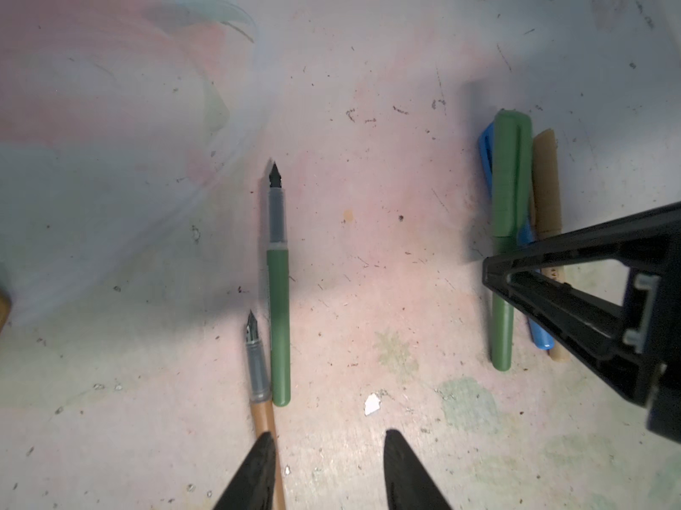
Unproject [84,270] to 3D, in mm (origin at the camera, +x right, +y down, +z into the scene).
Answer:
(-127, 7, 136)

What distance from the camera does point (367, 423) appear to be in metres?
0.165

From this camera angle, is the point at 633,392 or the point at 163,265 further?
the point at 163,265

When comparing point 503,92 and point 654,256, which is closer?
point 654,256

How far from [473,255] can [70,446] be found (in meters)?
0.240

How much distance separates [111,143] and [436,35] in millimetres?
190

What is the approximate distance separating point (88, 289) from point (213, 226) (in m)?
0.066

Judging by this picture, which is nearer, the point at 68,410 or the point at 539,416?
the point at 68,410

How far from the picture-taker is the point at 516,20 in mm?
195

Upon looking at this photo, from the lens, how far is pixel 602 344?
0.113m

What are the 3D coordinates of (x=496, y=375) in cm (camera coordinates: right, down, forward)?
(10.0, 7.4, 18.4)

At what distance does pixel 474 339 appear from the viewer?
0.181 m

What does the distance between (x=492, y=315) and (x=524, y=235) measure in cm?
4.8

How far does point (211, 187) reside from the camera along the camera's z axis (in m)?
0.151

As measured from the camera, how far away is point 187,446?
0.143 metres

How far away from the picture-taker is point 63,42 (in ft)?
0.457

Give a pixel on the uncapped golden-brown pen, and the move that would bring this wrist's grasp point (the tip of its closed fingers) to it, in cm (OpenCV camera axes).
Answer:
[264, 417], offset (-3.7, 2.6, 5.6)

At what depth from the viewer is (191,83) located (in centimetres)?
15.1
